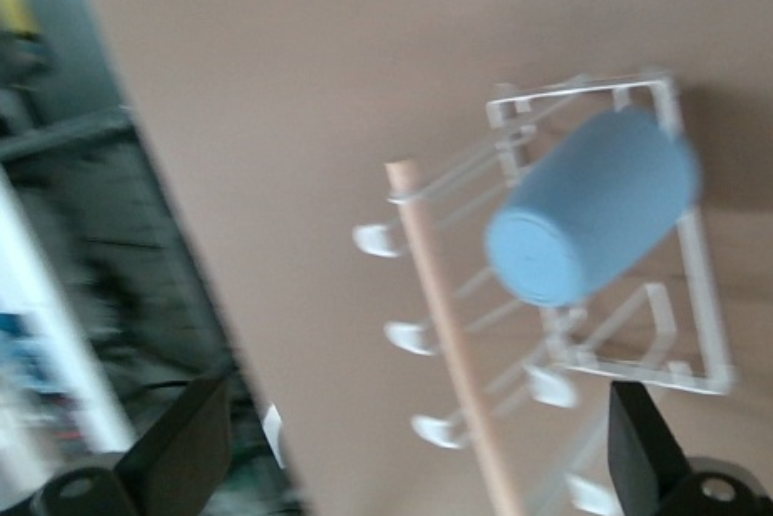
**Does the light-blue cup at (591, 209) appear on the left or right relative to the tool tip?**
right

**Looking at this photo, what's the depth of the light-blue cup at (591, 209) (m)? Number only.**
0.285

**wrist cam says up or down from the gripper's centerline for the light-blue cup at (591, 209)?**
up

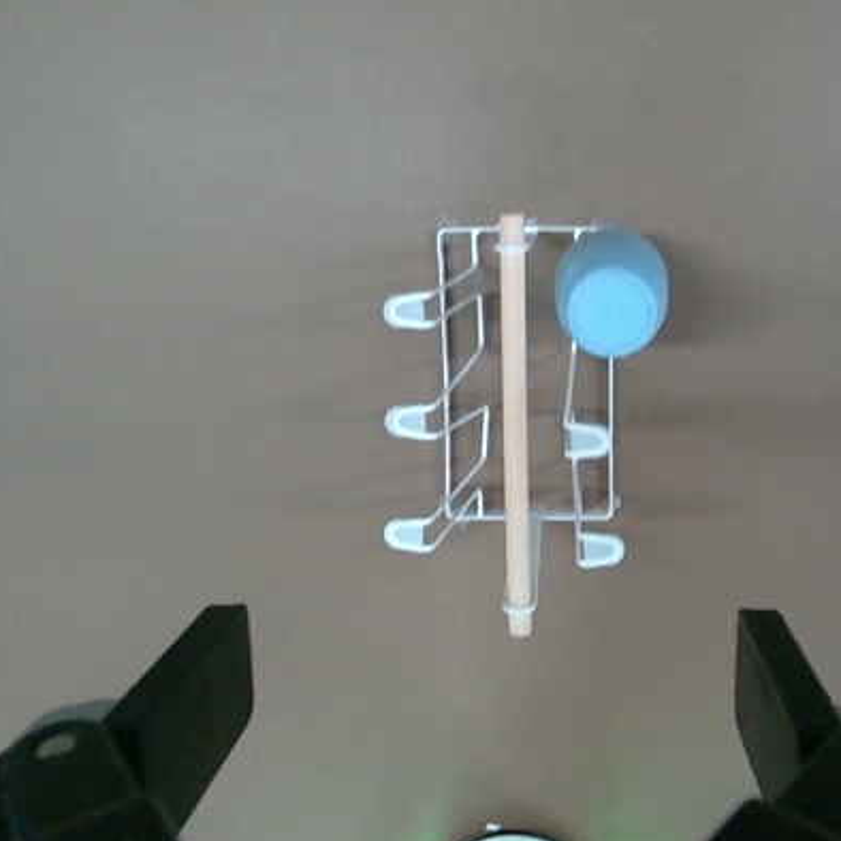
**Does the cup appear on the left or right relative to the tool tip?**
right

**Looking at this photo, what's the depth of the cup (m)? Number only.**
0.471

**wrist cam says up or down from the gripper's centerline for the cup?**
up

